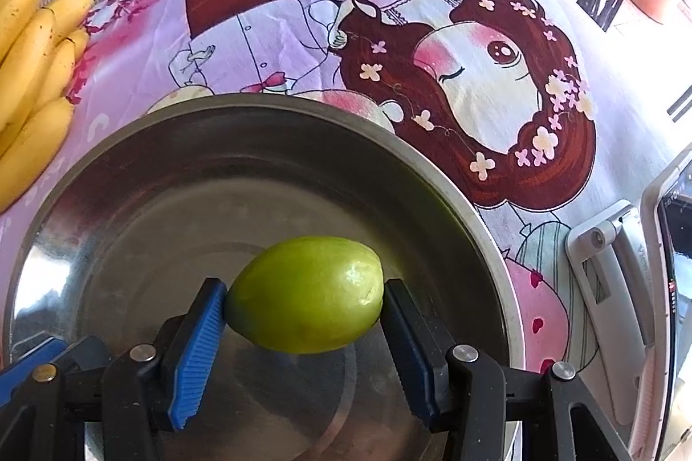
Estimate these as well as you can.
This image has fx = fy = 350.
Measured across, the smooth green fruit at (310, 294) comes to 5.0 cm.
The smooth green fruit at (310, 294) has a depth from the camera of 9.9 cm.
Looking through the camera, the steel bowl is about 12.3 cm away.
